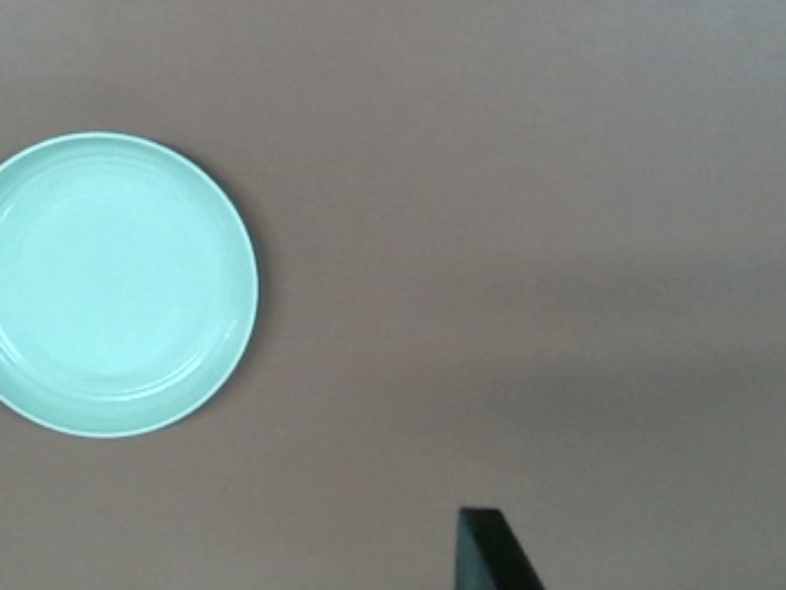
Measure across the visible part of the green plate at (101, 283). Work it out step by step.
Real span ≈ 20.0 cm
Opposite edges: (101, 132), (101, 437)
Span in pixels = 437 - 132 = 305 px
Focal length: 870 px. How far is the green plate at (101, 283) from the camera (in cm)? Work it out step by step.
Depth = focal length · real span / span in pixels = 870 · 20.0 / 305 = 57.0 cm
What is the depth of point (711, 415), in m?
0.588
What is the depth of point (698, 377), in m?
0.584
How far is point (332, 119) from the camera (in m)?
0.556
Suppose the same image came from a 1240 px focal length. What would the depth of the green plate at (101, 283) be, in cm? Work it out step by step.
Depth = focal length · real span / span in pixels = 1240 · 20.0 / 305 = 81.3 cm
